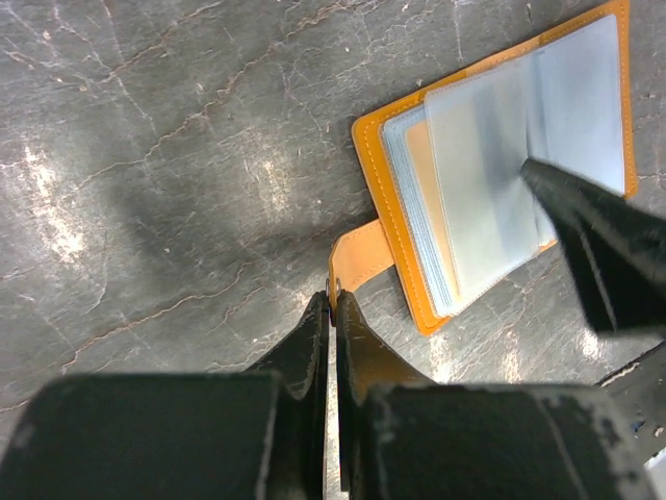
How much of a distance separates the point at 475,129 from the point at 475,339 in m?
0.11

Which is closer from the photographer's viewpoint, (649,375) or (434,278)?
(434,278)

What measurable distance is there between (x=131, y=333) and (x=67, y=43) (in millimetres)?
92

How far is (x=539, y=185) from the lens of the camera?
0.17m

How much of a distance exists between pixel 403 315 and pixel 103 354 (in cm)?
12.4

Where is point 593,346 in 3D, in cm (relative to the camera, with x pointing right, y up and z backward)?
(17.1, -6.4, -27.2)

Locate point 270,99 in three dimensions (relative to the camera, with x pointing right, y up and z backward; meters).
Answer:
(-0.024, 0.053, -0.142)

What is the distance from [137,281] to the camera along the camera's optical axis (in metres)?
0.14

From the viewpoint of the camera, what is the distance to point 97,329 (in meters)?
0.14

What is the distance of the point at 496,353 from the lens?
0.23 meters

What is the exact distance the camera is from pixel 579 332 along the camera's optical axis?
26.1cm

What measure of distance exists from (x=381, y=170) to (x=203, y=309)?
0.284 feet

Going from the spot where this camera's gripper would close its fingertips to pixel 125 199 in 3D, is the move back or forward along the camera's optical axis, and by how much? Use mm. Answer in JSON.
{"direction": "back", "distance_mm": 19}

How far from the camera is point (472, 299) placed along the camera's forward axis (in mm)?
204

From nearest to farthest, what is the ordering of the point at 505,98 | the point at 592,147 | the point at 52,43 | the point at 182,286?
the point at 52,43 < the point at 182,286 < the point at 505,98 < the point at 592,147

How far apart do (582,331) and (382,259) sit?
0.17 m

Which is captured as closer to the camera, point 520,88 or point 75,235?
point 75,235

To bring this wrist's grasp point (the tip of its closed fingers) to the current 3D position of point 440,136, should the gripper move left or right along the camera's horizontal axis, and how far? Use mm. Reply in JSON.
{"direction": "right", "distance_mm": 44}

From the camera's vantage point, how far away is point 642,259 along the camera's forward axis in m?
0.12

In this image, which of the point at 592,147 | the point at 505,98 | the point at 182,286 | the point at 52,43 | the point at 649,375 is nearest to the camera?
the point at 52,43

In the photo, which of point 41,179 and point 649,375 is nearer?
point 41,179

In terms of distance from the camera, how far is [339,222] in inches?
6.53

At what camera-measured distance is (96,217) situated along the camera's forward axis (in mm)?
128

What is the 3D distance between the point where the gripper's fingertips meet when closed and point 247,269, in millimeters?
35

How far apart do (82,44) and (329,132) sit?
0.08 meters

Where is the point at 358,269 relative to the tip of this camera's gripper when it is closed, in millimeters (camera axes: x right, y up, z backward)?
(10, 12, -22)

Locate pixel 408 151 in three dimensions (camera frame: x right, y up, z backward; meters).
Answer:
(0.028, 0.040, -0.165)
